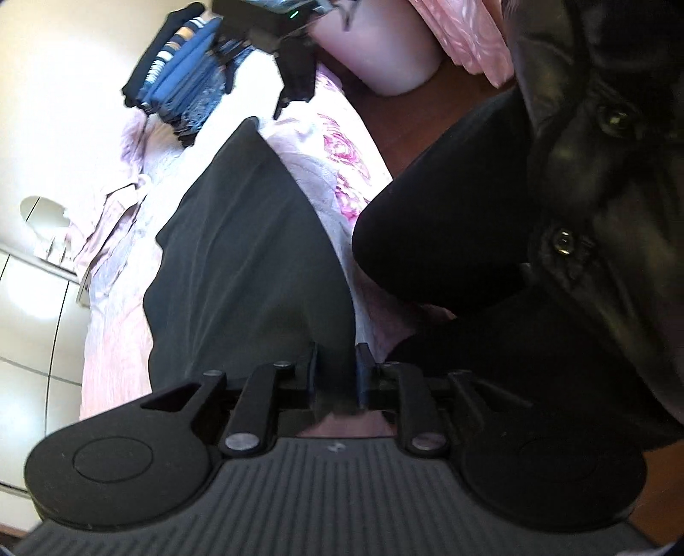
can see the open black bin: nope
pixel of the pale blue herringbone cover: not in this picture
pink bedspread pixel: [116, 342]
